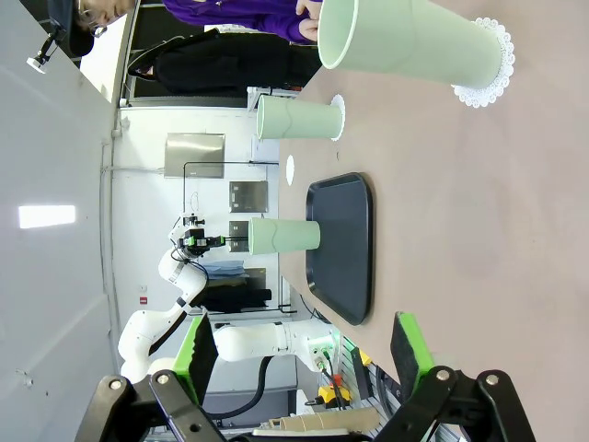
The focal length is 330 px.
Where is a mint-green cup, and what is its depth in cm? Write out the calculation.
Position in the image: (271, 235)
Edges: (284, 220), (284, 251)
Span in pixels = 251 - 220 = 31 px
Actual span ≈ 7.0 cm
Distance = focal length × actual span / span in pixels = 330 × 7.0 / 31 = 74.5 cm
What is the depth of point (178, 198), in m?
4.186
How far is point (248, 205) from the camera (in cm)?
441.8
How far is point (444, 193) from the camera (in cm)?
35.0
